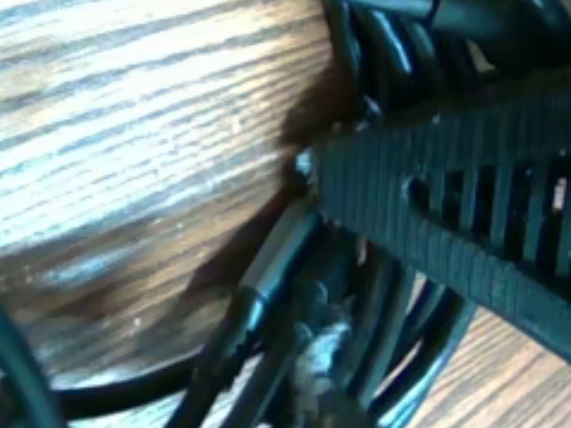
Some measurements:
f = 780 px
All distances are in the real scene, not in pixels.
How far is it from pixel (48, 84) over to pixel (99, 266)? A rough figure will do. Approx. 3 centimeters
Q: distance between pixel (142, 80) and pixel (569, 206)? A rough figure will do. Approx. 7 centimeters
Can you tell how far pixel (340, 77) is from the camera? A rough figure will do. Approx. 14 centimeters
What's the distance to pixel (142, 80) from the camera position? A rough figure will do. Approx. 12 centimeters
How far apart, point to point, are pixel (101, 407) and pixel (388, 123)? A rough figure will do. Approx. 7 centimeters
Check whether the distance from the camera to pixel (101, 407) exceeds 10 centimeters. Yes
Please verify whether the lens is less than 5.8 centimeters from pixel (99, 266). No
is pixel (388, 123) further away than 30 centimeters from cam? No
